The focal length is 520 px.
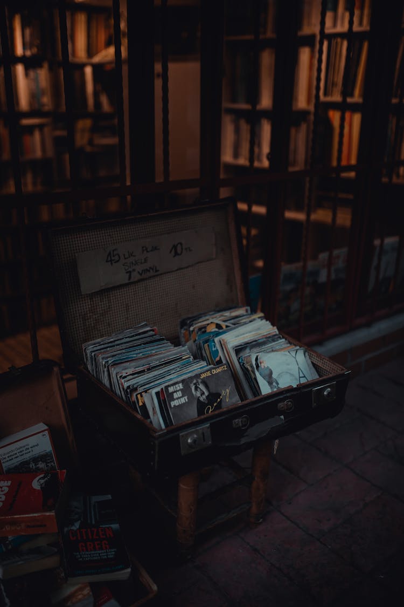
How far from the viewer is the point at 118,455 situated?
2.41m

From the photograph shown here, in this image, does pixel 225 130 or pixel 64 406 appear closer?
pixel 64 406

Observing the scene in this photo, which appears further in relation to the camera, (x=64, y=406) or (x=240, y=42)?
(x=240, y=42)

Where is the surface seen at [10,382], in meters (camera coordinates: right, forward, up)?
(-0.71, 1.93, -0.29)

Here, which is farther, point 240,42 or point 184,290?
point 240,42

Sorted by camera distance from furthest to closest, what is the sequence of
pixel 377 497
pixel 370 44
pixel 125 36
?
pixel 125 36, pixel 370 44, pixel 377 497

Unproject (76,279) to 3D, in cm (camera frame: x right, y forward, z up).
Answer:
(-48, 197, 9)

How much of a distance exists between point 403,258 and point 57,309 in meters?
2.74

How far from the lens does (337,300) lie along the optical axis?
346 cm

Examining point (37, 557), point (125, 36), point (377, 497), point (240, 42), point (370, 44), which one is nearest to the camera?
point (37, 557)

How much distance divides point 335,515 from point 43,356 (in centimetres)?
233

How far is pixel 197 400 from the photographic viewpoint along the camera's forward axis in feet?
5.66

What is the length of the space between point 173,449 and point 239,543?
2.82ft

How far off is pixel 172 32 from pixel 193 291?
8.19 feet

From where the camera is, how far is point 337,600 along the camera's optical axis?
193 centimetres

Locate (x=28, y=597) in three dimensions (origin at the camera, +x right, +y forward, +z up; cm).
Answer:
(-55, 165, -93)

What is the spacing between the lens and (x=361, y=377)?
11.7 ft

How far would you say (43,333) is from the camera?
4.29 m

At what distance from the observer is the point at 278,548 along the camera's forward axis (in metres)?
2.17

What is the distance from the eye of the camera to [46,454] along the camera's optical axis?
6.34 feet

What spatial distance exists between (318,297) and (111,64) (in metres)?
3.15

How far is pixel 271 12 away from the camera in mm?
3609

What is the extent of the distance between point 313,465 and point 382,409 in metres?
0.75
